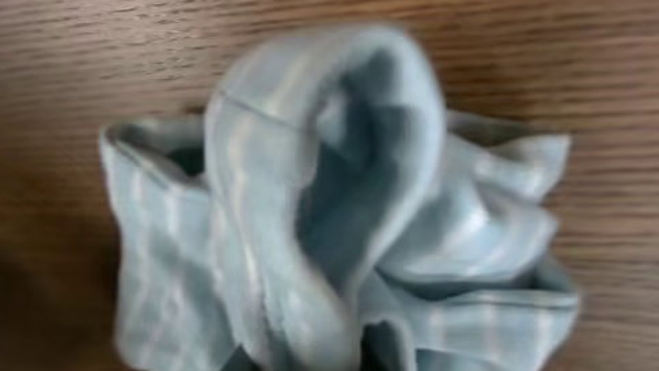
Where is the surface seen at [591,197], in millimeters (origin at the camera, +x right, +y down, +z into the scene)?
(62, 3, 106)

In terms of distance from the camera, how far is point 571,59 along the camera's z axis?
96mm

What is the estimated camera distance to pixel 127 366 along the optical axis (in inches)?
6.53

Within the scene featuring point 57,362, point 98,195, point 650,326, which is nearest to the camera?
point 650,326

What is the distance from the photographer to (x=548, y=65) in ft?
0.32

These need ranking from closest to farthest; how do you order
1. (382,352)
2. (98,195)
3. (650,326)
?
(382,352)
(650,326)
(98,195)

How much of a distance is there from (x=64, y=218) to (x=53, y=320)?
5.0cm

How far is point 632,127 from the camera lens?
0.10 meters

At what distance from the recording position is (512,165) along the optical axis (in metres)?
0.10

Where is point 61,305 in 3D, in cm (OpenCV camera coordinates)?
(-10.1, 4.5, 16.1)

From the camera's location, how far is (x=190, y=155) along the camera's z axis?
121mm

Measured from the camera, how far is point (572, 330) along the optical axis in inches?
4.75

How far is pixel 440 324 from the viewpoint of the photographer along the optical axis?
0.10 meters

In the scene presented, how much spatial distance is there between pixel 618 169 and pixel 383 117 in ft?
0.19

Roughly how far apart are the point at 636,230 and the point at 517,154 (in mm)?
36

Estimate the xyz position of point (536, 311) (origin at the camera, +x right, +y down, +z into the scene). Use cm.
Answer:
(4.8, 3.0, 10.4)

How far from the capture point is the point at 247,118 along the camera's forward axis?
81mm

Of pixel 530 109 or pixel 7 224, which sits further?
pixel 7 224

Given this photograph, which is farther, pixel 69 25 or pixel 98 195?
pixel 98 195

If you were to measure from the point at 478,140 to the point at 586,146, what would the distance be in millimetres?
24

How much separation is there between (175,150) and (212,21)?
3.6 cm
